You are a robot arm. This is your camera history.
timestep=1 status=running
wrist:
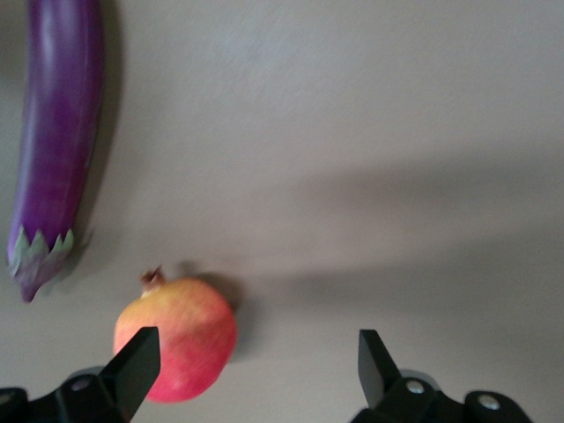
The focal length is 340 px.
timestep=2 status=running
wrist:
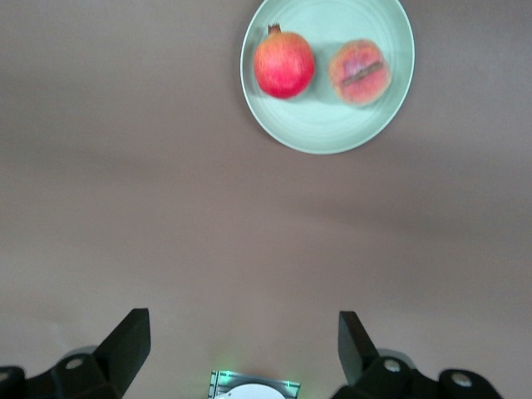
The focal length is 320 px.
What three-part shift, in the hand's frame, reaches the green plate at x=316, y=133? Right: 8.4 cm, then up: 12.2 cm, then forward: 32.2 cm.
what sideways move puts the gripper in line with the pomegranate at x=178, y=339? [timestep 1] Left: 5.1 cm.
